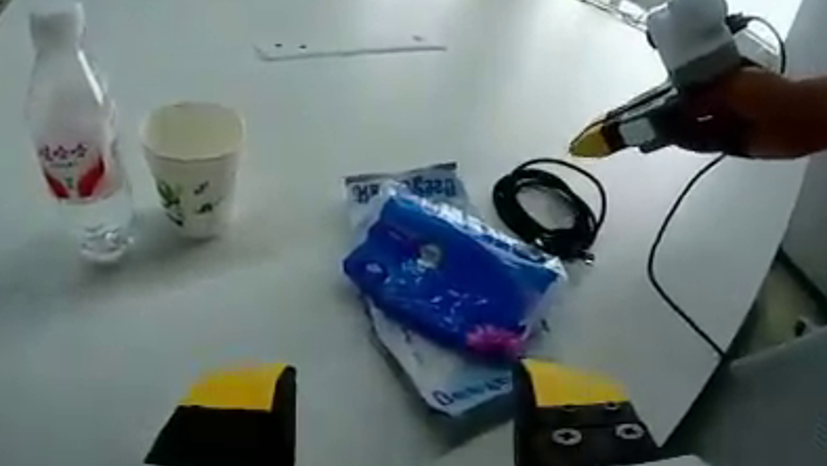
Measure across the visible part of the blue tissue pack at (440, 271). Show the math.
Actual span: about 13.0 cm
Endpoints: (366, 232), (537, 323)
Apparent span = sqrt((537 - 366)^2 + (323 - 232)^2) = 194 px
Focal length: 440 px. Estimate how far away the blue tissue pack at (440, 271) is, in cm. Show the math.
Depth = focal length * actual span / apparent span = 440 * 13.0 / 194 = 29.5 cm
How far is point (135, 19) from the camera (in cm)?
56.8
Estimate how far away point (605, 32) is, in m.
1.120
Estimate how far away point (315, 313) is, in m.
0.272
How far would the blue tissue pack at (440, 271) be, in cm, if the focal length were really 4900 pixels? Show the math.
Depth = focal length * actual span / apparent span = 4900 * 13.0 / 194 = 328.4 cm
